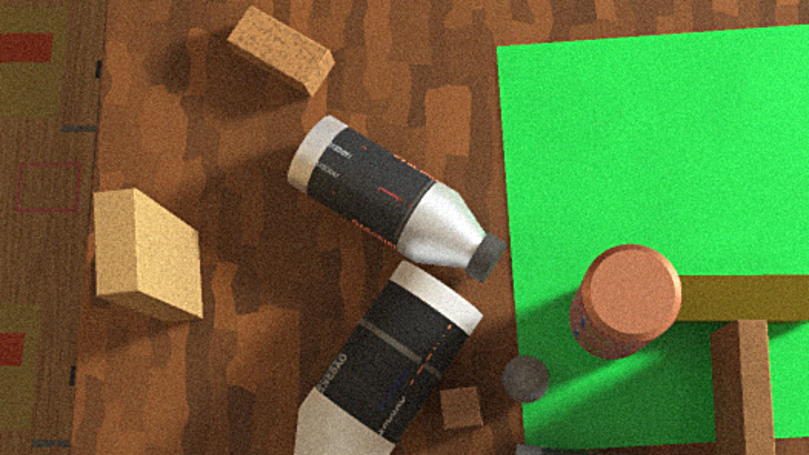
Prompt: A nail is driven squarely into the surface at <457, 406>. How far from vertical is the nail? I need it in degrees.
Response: 0°

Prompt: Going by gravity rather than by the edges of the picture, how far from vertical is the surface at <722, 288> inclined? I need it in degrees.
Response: 90°

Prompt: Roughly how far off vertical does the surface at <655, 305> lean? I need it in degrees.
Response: 90°

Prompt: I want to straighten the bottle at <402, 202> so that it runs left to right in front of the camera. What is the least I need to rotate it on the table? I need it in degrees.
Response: 33°

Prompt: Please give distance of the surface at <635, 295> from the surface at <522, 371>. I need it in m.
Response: 0.125 m

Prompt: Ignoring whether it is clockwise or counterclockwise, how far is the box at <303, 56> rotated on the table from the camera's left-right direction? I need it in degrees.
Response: 32°

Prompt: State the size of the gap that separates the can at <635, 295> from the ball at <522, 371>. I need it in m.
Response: 0.026 m

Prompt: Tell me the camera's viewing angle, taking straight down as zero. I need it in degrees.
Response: 12°

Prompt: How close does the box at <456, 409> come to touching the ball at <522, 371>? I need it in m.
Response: 0.016 m

